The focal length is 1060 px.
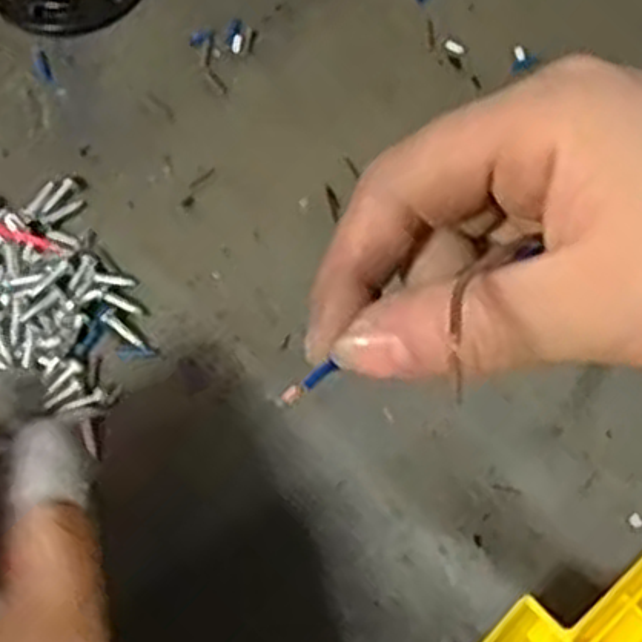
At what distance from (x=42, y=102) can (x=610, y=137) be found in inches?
8.04

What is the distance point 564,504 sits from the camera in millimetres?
286

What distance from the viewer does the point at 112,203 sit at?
1.065ft

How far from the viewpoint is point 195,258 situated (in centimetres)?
31.8

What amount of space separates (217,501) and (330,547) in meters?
0.034

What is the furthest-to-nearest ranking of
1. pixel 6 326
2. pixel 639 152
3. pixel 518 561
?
pixel 6 326 → pixel 518 561 → pixel 639 152

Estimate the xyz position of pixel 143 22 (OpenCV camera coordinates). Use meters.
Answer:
(-0.056, -0.095, 0.345)

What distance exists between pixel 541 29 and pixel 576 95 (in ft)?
0.472

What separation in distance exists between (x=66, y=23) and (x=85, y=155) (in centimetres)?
4.7

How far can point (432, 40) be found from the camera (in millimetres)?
334

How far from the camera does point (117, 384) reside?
30.7 cm

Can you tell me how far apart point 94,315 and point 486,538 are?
12.8 centimetres

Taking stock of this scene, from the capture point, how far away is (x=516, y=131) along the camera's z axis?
7.93 inches

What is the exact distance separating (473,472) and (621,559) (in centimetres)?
4.6

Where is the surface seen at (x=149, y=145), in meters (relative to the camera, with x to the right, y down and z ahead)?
(-0.052, -0.054, 0.331)

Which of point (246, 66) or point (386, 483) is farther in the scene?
point (246, 66)

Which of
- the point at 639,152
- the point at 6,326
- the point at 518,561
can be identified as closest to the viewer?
the point at 639,152

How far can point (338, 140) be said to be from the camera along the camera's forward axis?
0.326 m

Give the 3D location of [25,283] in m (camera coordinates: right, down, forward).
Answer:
(-0.085, -0.011, 0.315)

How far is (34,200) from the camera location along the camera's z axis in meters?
0.326

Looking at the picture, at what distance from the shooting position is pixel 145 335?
0.310 meters

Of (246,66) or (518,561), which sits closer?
(518,561)
